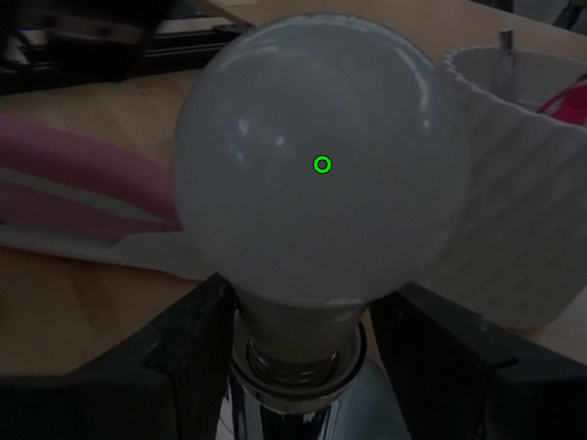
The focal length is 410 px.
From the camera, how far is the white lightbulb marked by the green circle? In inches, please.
~2.2 inches.
